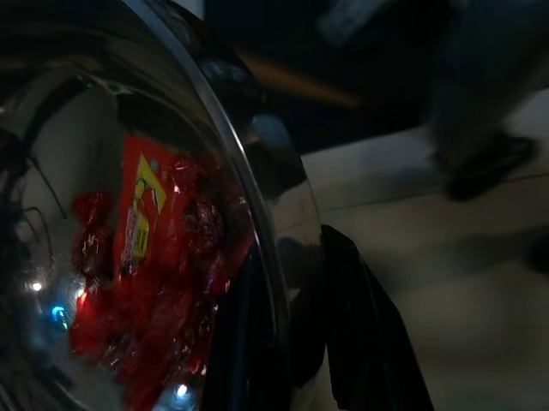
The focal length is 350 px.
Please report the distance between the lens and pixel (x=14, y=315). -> It's roughly 193 millimetres from the lens.
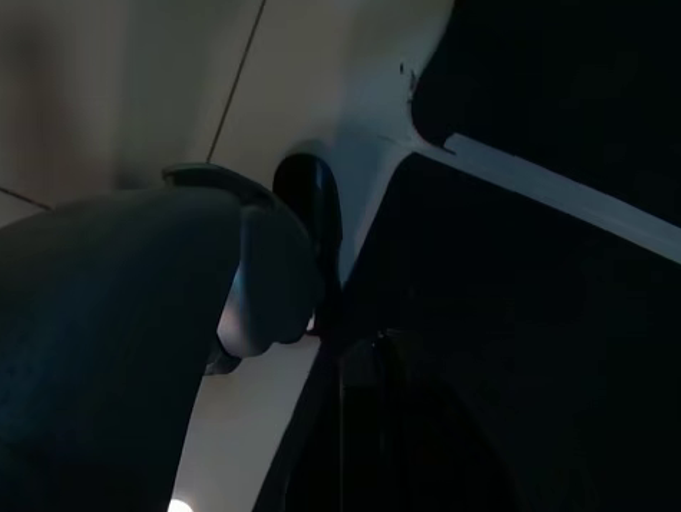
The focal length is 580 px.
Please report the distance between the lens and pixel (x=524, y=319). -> It's roughly 607 millimetres from the lens.
